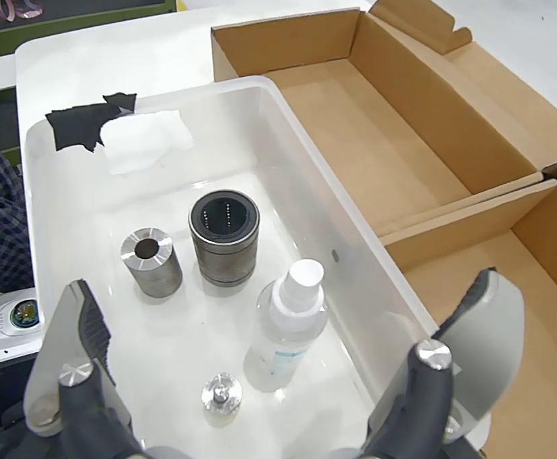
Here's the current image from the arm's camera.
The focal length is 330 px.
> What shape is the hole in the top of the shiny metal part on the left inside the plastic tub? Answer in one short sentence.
The hole is round.
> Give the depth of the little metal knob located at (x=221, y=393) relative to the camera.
Approx. 21.1 cm.
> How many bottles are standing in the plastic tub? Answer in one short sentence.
There is one bottle in the tub.
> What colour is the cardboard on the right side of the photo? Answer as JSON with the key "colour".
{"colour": "brown"}
